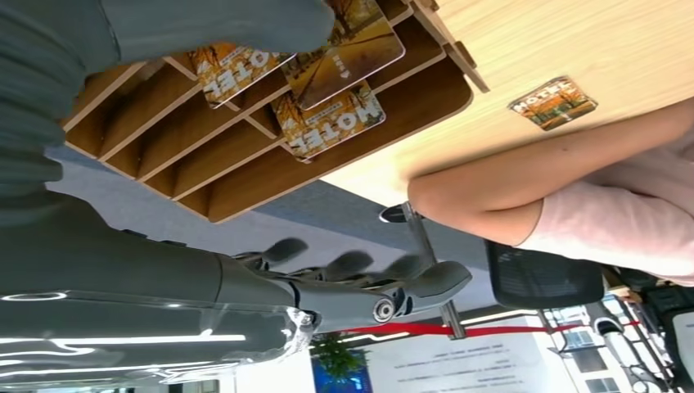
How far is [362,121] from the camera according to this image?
0.101 metres

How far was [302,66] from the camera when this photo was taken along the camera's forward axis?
96 millimetres

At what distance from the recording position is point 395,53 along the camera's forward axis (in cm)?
8.5

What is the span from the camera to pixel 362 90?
0.100 metres

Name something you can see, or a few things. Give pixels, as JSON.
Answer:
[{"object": "racked cards", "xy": [328, 122]}]
